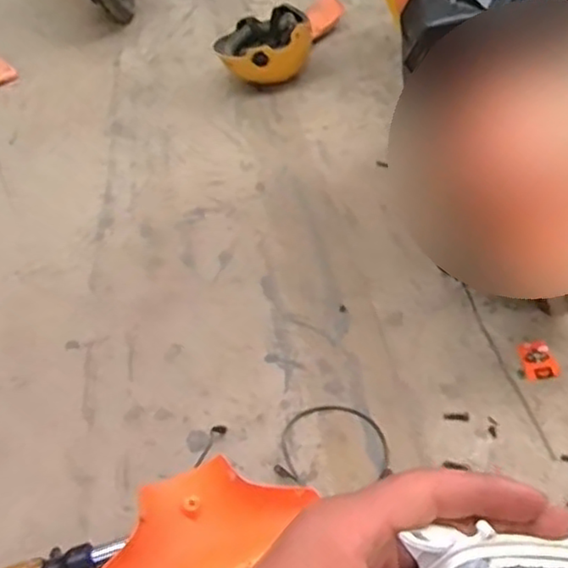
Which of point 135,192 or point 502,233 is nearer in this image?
point 502,233

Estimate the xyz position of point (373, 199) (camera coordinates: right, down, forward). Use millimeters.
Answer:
(190, -179, 1422)

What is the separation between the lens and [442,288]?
3.937ft

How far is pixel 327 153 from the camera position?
5.166 ft

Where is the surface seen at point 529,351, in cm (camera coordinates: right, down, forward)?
(39.5, 10.8, 106.6)

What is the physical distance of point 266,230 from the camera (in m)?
1.394

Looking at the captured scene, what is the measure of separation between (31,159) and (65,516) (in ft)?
3.554

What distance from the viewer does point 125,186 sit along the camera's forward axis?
62.01 inches

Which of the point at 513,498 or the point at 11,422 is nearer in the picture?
the point at 513,498

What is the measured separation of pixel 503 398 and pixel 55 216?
1.026 meters

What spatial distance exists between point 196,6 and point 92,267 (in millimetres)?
1417

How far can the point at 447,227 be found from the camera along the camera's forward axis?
134.6cm

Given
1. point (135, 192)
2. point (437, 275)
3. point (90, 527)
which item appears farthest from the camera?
point (135, 192)

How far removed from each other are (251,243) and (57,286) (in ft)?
1.256

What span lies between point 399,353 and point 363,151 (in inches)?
24.70

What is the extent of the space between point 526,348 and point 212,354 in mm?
518

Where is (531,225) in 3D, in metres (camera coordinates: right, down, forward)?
(0.476, -0.112, 1.273)

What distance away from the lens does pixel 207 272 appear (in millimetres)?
1319

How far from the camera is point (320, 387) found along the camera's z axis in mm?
1098

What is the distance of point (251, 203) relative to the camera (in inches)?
58.29

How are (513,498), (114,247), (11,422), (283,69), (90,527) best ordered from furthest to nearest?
(283,69) → (114,247) → (11,422) → (90,527) → (513,498)

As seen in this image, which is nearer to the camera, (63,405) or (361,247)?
(63,405)

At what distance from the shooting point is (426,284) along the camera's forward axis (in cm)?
121.4
